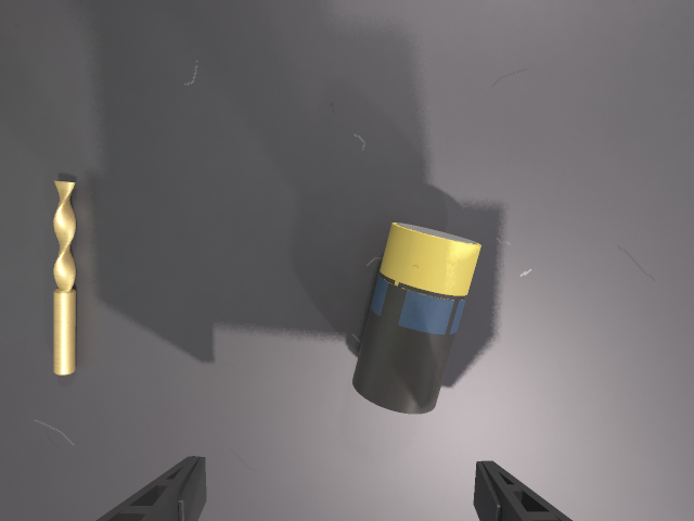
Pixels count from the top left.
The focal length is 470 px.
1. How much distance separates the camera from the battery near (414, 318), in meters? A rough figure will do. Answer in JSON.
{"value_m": 0.13}
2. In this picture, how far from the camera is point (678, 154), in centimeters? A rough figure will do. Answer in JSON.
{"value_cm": 14}
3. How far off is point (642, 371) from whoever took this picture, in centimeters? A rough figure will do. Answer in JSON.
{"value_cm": 15}
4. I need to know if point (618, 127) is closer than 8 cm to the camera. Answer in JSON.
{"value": false}
